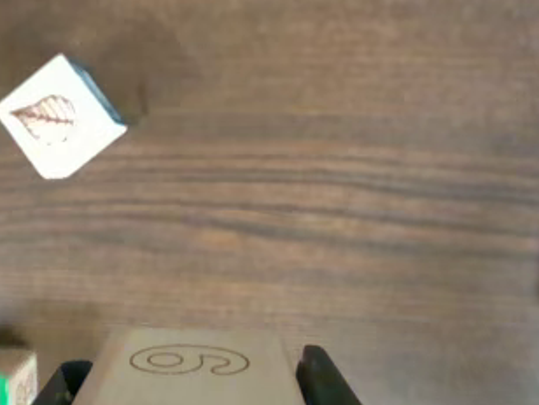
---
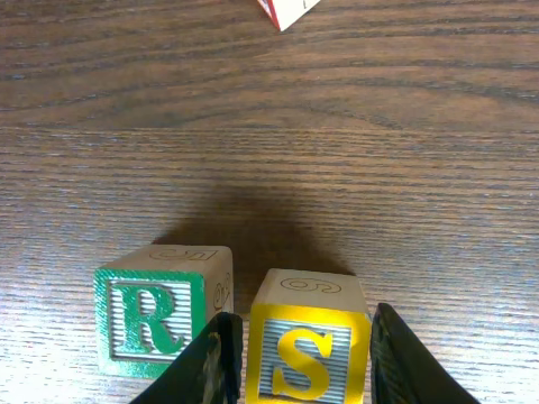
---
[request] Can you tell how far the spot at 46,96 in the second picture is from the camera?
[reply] The spot at 46,96 in the second picture sits about 13.0 centimetres away.
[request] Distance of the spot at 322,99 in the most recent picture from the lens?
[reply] About 11.6 centimetres.
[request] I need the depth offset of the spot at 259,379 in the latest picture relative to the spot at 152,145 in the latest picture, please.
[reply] Around -4.1 centimetres, I think.
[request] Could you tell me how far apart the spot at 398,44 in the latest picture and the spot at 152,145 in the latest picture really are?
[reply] Just about 8.7 centimetres.
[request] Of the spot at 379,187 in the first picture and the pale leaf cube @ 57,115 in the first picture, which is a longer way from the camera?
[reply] The spot at 379,187 in the first picture is further away.
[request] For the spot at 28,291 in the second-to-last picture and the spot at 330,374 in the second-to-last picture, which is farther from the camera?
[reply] The farther one is the spot at 28,291 in the second-to-last picture.
